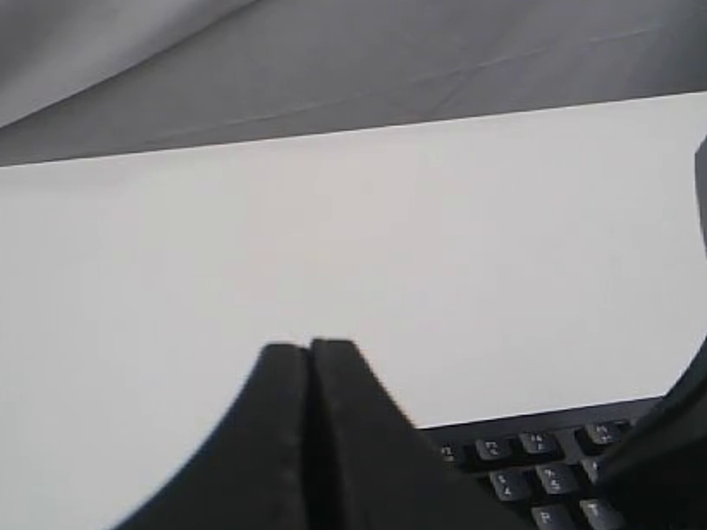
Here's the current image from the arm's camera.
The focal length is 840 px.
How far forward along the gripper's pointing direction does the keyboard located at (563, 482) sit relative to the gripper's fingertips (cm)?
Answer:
16.7 centimetres.
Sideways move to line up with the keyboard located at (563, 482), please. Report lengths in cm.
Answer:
Right: 9.8 centimetres.
